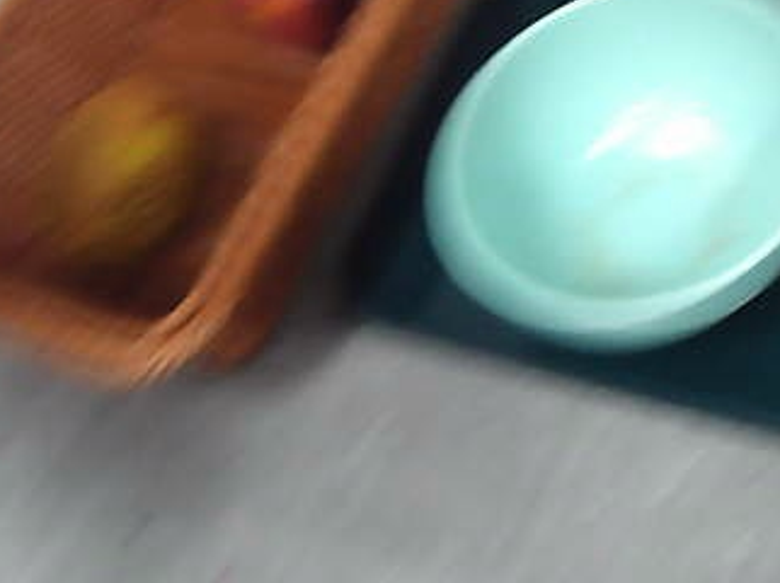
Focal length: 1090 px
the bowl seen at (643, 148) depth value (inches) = 15.0
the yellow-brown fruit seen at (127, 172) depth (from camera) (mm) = 425
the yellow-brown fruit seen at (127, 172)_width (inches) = 3.2
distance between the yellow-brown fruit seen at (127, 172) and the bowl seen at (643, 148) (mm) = 198
